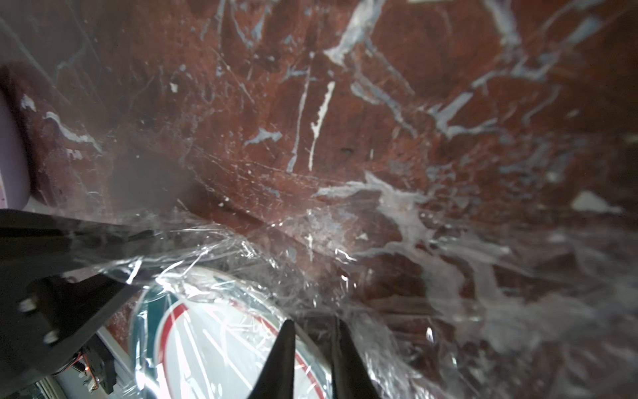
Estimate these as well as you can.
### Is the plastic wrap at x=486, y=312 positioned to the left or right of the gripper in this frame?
right

